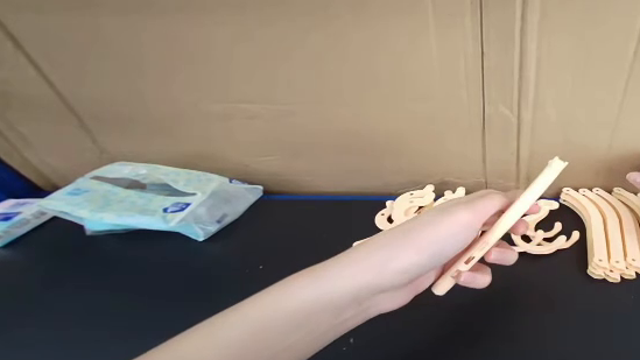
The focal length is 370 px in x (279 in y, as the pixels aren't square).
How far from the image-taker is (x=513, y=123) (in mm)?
303

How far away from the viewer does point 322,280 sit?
0.184 metres

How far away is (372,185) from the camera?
0.438 meters

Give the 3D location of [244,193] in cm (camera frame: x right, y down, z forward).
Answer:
(-6.7, 1.7, 45.6)

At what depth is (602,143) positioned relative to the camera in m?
0.280

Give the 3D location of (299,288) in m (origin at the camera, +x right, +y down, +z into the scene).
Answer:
(-0.007, 0.062, 0.185)

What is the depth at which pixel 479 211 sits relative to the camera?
7.49 inches

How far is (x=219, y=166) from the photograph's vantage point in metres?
0.485

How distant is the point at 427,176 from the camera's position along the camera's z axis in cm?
40.6

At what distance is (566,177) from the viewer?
0.323 metres

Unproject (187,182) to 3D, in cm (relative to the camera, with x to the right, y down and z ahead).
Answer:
(-11.4, 0.2, 45.9)

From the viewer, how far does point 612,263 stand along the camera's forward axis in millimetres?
237
